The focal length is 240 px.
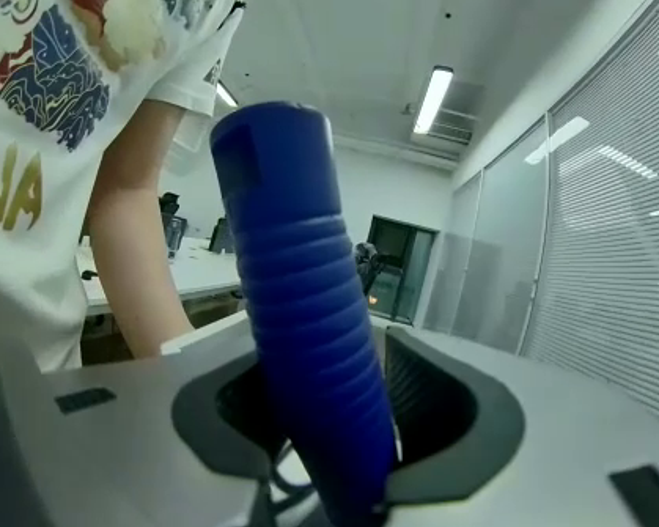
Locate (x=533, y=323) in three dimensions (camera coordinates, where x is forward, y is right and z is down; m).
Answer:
(1.154, 1.199, 0.416)

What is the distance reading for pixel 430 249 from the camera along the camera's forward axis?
412.6cm

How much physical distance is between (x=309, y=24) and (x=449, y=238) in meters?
3.563

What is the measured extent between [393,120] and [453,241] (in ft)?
7.884

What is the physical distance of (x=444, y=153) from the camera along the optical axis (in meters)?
3.492

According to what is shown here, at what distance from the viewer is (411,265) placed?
424.5 centimetres

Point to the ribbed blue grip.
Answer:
(304, 329)

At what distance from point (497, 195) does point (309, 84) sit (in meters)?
3.291

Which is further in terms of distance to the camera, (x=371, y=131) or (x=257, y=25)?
(x=371, y=131)

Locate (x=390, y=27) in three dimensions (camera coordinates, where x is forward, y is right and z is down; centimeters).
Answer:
(183.6, 67.5, -267.3)

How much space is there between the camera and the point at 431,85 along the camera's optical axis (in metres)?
1.814

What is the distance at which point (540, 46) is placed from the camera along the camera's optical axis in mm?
1007

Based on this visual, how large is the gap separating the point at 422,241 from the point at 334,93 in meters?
3.047

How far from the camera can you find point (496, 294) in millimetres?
1696

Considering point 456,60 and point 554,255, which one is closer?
point 554,255

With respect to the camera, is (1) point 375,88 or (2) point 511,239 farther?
(1) point 375,88

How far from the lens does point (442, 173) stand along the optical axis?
3.747m

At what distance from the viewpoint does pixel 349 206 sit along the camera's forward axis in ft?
13.434
